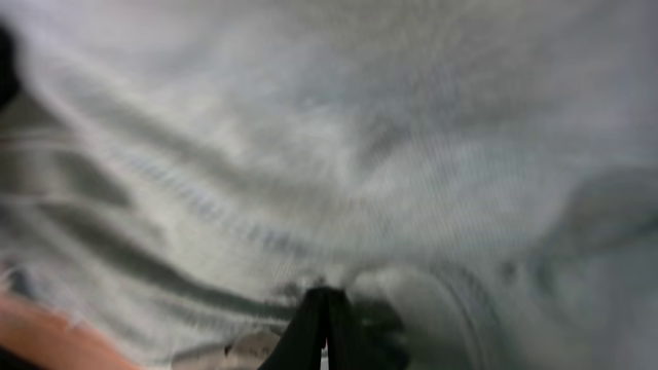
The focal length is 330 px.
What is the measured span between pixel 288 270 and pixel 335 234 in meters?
0.021

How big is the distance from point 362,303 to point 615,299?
5.9 centimetres

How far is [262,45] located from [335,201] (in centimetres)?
4.1

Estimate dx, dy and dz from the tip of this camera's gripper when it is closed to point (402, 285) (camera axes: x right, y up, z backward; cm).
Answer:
(2.1, 0.7, 0.4)

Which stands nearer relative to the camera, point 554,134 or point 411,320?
point 554,134

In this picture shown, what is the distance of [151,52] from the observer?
0.083 metres

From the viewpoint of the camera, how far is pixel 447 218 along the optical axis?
0.079 metres

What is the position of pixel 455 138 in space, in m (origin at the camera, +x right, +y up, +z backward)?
(0.028, 0.010, -0.071)

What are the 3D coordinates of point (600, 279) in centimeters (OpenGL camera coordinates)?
(5.9, -2.1, -7.1)

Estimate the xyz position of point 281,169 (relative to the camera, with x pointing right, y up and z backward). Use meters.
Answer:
(-0.012, 0.004, -0.087)

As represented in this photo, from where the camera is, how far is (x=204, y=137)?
0.089 m

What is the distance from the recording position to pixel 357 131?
0.077 m

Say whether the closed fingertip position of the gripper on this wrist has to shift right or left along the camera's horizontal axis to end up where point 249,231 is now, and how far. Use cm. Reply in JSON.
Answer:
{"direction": "left", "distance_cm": 2.2}

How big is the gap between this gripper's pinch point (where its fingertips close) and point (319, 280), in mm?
8

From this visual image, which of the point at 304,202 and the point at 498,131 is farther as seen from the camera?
the point at 304,202

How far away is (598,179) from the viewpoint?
6.4 cm

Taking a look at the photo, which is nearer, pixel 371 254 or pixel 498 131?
pixel 498 131

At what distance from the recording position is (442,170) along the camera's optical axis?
2.96 inches

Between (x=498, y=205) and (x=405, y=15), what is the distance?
45 millimetres

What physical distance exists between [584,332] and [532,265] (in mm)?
20

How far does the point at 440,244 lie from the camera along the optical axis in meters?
0.083

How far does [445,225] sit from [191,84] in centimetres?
7.2

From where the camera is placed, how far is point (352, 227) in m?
0.089

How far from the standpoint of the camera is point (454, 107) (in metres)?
0.068
